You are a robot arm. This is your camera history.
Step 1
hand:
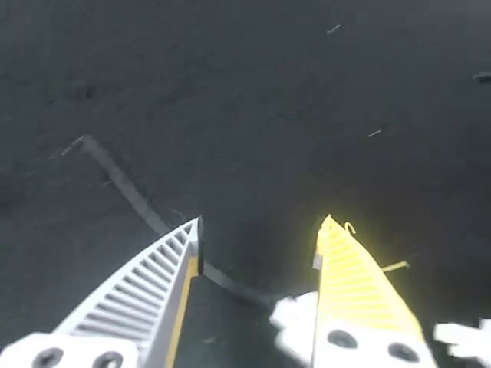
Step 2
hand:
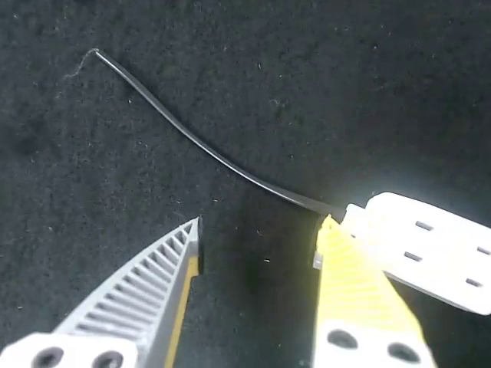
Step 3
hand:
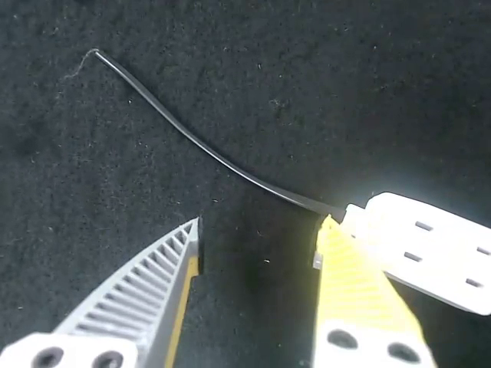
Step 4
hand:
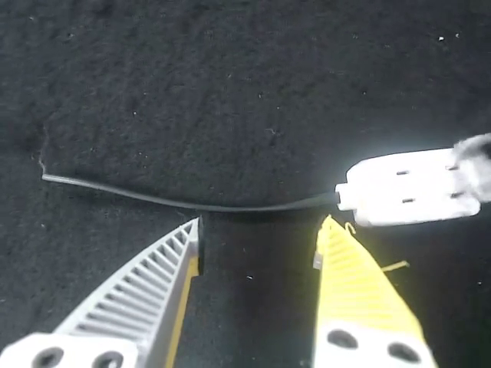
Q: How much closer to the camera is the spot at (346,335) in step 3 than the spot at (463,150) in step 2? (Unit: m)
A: 0.070 meters.
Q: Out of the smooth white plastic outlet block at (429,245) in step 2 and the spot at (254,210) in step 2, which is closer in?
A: The smooth white plastic outlet block at (429,245) in step 2.
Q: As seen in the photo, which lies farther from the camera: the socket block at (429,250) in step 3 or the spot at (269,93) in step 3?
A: The spot at (269,93) in step 3.
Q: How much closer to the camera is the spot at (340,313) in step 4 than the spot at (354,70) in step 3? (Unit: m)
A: 0.075 meters.
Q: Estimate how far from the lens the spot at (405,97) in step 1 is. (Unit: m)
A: 0.231 meters.
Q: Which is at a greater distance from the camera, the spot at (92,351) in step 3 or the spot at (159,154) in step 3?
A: The spot at (159,154) in step 3.
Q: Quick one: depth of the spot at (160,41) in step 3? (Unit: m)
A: 0.164 meters.
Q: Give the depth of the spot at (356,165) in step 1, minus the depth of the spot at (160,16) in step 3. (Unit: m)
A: 0.039 meters.
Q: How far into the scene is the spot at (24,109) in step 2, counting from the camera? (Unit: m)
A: 0.161 meters.
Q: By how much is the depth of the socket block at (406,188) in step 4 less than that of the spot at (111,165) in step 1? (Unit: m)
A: 0.041 meters.
